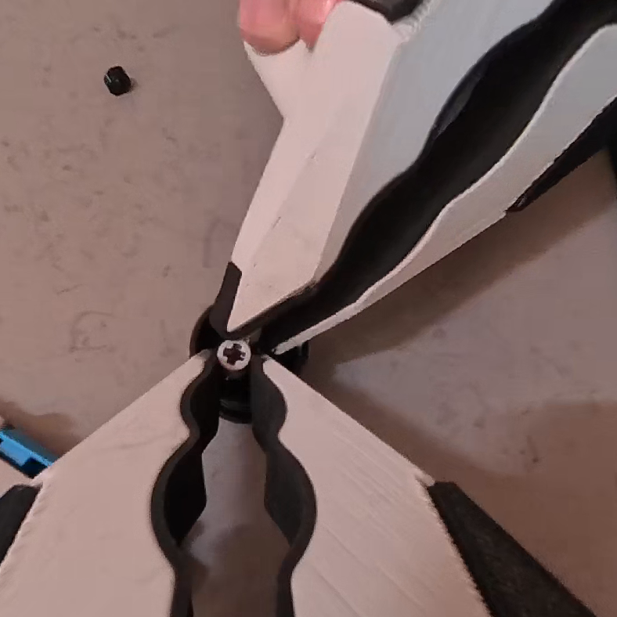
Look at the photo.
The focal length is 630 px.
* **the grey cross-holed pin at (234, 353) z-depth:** 0.142m
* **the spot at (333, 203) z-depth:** 0.124m
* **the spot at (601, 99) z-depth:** 0.154m
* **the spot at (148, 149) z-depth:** 0.202m
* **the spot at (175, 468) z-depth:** 0.093m
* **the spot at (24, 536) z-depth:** 0.077m
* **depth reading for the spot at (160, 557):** 0.075m
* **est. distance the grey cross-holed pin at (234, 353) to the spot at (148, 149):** 0.090m
